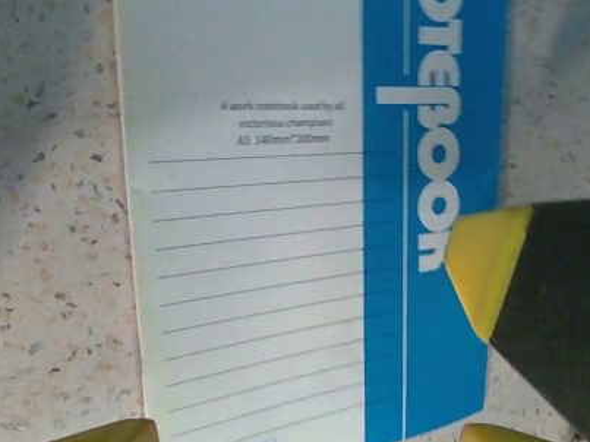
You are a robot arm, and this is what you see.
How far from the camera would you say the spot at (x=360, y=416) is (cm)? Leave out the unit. 20
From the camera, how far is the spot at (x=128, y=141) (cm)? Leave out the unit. 15
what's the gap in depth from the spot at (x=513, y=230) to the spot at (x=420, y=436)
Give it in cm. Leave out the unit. 8
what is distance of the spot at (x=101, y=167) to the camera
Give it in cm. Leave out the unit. 15
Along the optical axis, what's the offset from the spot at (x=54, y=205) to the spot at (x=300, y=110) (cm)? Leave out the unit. 3
